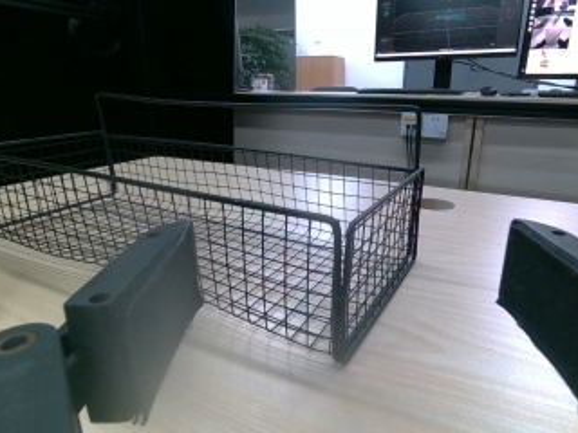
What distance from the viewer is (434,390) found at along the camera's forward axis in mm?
180

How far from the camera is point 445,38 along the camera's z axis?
1033mm

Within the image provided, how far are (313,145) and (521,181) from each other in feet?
1.949

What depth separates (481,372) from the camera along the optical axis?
0.621 feet

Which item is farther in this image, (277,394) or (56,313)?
(56,313)

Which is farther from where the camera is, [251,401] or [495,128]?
[495,128]

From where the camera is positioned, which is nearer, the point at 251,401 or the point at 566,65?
the point at 251,401

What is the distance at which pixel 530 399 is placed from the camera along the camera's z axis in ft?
0.561

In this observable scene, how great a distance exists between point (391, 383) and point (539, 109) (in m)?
0.868

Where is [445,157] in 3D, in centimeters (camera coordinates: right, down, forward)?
(40.1, -15.1, 98.0)

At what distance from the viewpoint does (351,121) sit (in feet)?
3.712

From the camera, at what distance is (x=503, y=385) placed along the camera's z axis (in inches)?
7.08

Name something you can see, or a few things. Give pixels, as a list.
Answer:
- wire basket (206, 224)

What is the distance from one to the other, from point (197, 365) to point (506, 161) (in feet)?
3.037

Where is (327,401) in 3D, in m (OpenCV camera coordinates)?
(0.018, 0.084, 0.176)

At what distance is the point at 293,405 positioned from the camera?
0.575 feet

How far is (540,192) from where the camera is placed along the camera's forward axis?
879 millimetres
